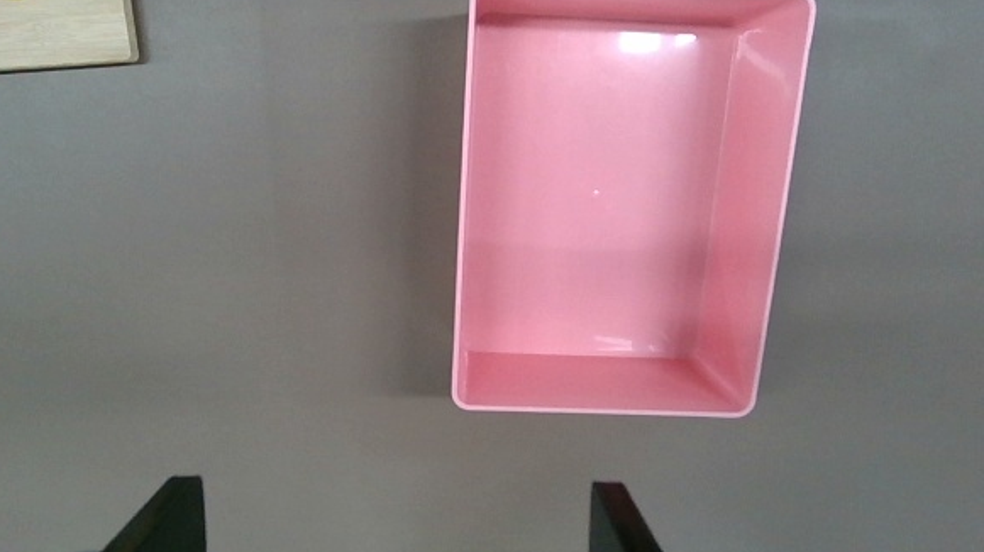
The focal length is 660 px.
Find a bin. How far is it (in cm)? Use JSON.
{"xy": [629, 210], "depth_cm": 58.1}
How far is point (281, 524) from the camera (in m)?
0.64
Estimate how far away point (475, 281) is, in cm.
59.4
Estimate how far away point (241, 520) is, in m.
0.64
